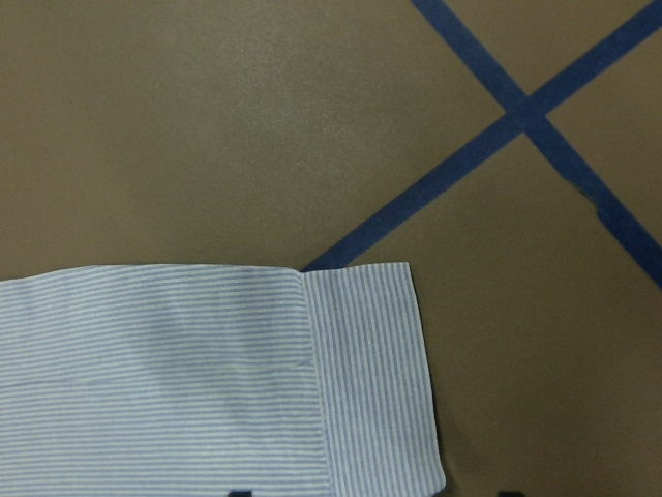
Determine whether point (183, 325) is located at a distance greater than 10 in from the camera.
No.
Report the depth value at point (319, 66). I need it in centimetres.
Around 21.1 cm.
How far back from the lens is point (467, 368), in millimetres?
Around 187 mm.
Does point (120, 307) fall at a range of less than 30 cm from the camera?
Yes.
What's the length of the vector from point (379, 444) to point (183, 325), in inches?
Around 3.8 in.
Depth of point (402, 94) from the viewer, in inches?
Around 7.9 in.
